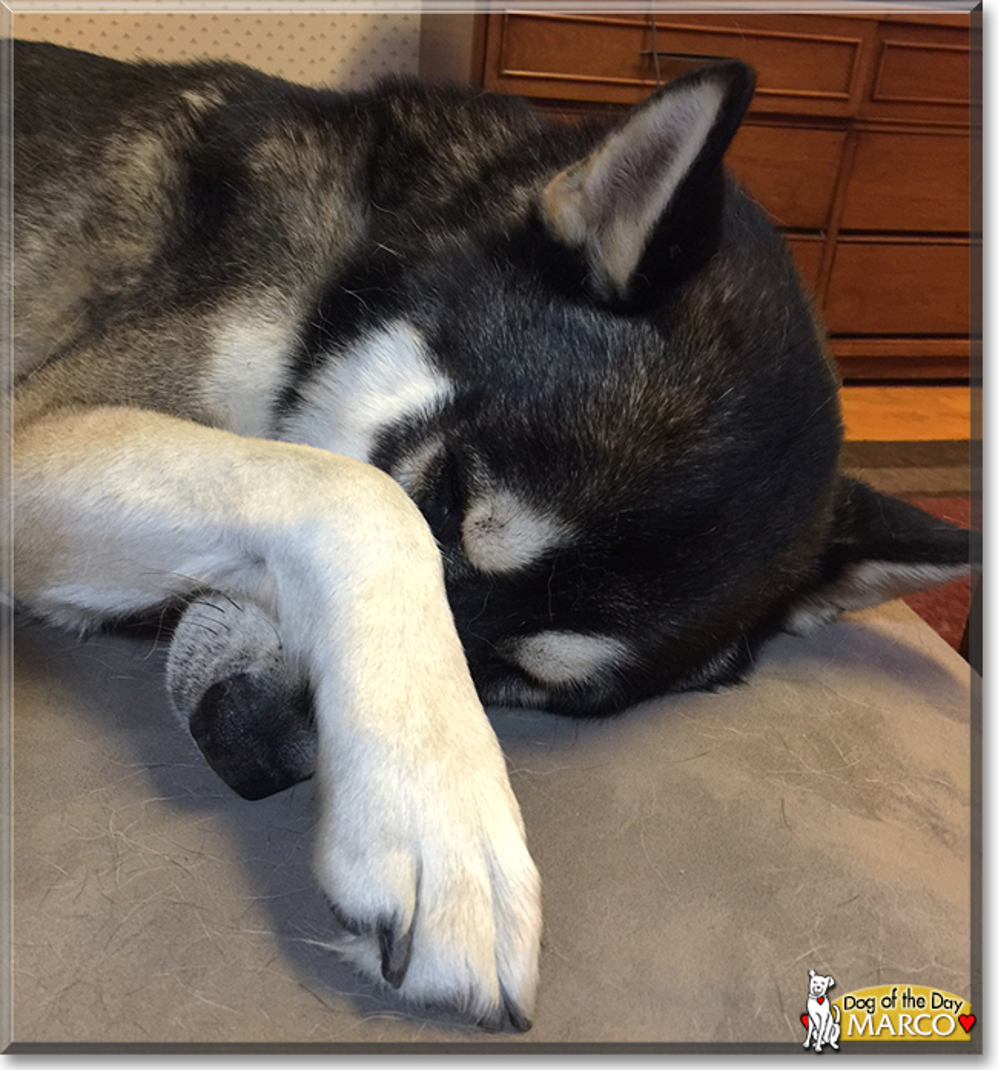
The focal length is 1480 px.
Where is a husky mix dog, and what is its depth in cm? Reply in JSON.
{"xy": [419, 444], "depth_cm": 70.8}
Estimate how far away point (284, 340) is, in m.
0.76
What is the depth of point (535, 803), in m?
0.68
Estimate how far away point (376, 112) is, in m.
0.82
